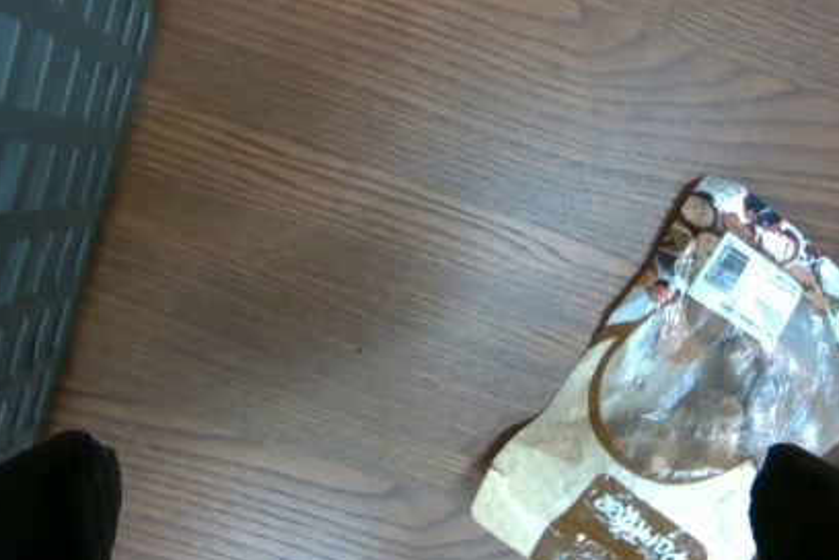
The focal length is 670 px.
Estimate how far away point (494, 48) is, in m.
0.365
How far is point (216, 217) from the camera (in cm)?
36.3
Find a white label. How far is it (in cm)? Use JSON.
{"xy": [745, 289], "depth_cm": 34.6}
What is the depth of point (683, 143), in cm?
37.2
